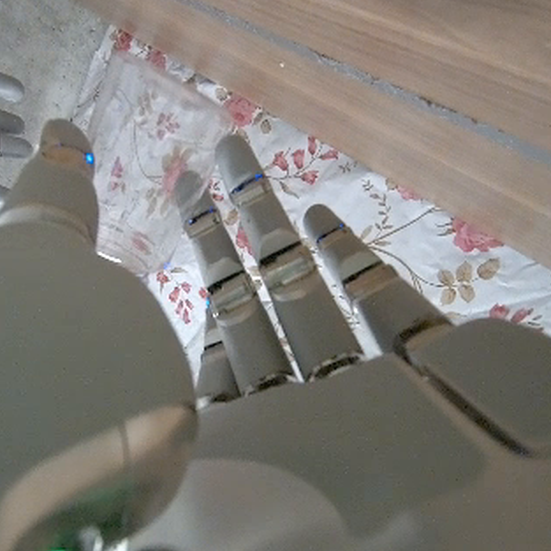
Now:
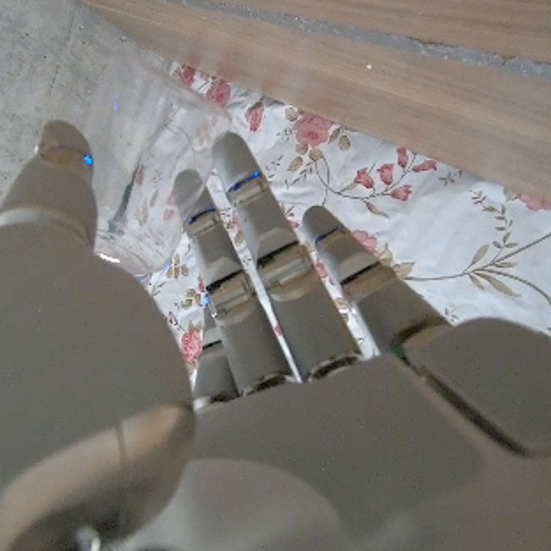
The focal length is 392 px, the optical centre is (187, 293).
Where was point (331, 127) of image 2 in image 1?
[255, 111]
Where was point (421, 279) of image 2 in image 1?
hidden
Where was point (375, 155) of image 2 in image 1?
[291, 141]
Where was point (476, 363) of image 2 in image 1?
on the gripper
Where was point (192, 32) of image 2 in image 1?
[130, 2]
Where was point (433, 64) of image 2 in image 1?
[328, 72]
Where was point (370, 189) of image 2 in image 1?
[285, 171]
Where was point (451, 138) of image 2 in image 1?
[346, 133]
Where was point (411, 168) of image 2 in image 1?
[318, 155]
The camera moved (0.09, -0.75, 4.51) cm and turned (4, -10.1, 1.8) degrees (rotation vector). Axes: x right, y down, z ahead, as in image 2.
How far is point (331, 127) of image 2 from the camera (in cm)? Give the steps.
In image 1: (255, 111)
Lens distortion: small, but non-square pixels can throw off triangulation
Depth by eye ≈ 56.4 cm
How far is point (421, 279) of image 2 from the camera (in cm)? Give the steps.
In image 1: hidden, so can't triangulate
Depth by eye ≈ 47.5 cm
